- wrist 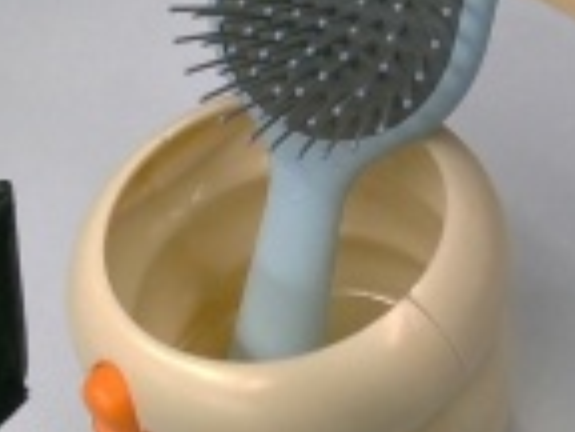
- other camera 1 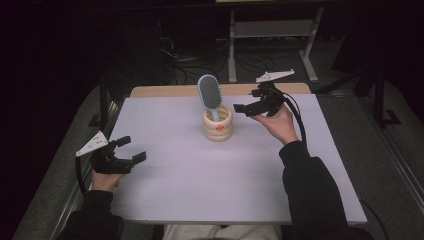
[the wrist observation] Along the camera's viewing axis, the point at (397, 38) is 19 centimeters out.
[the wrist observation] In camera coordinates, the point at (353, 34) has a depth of 19 centimeters.
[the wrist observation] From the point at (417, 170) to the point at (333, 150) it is 2 centimeters.
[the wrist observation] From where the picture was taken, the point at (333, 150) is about 20 centimeters away.
